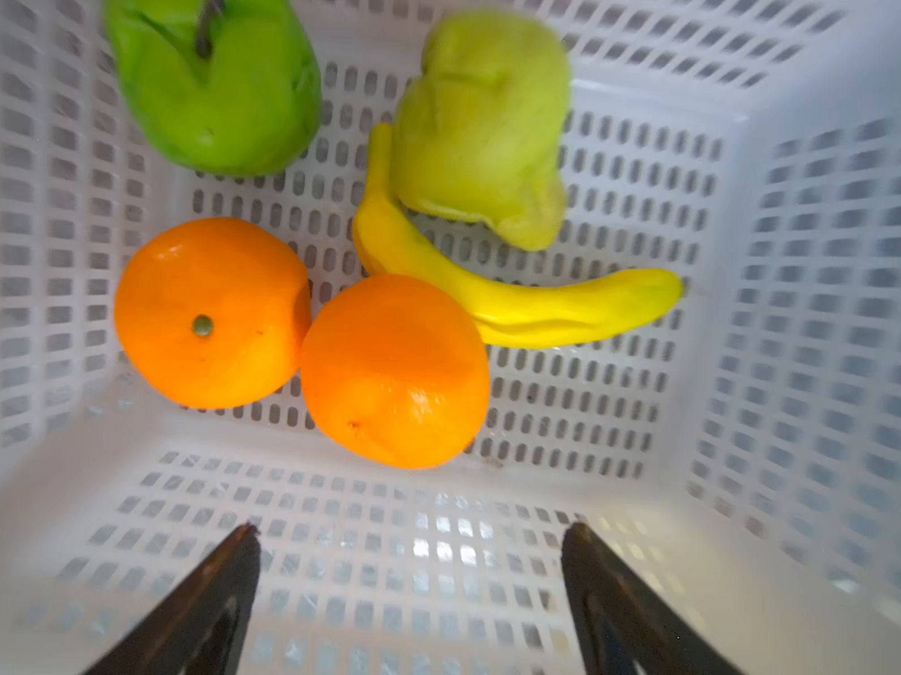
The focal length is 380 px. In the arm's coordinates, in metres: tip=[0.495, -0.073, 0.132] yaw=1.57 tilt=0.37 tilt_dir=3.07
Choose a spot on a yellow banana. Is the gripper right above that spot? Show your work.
Yellow banana: at (528, 317)
Where the gripper would land: (412, 464)
Offset right in the image ~ 0.050 m
Offset up in the image ~ 0.049 m
Image right, in the arm's axes = (cos(yaw), sin(yaw)) = (cos(1.57), sin(1.57)) = (0.001, 1.000)
Image up, in the arm's axes = (-sin(yaw), cos(yaw)) = (-1.000, 0.001)
Move = offset right * image right + offset up * image up = 0.050 * (0.001, 1.000) + 0.049 * (-1.000, 0.001) = (-0.049, 0.050) m
New position = tip + move = (0.495, -0.073) + (-0.049, 0.050) = (0.446, -0.023) m
Length of the move = sqrt((-0.049)**2 + 0.050**2) = 0.070 m
Lined up (within 0.02 m)? 0.070 >= 0.02, so no
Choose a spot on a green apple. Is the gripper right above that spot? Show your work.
Green apple: at (217, 62)
Where the gripper would land: (412, 464)
Offset right in the image ~ -0.063 m
Offset up in the image ~ 0.129 m
Image right, in the arm's axes = (cos(yaw), sin(yaw)) = (cos(1.57), sin(1.57)) = (0.001, 1.000)
Image up, in the arm's axes = (-sin(yaw), cos(yaw)) = (-1.000, 0.001)
Move = offset right * image right + offset up * image up = -0.063 * (0.001, 1.000) + 0.129 * (-1.000, 0.001) = (-0.129, -0.063) m
New position = tip + move = (0.495, -0.073) + (-0.129, -0.063) = (0.366, -0.136) m
Length of the move = sqrt((-0.129)**2 + (-0.063)**2) = 0.144 m
Lined up (within 0.02 m)? 0.144 >= 0.02, so no
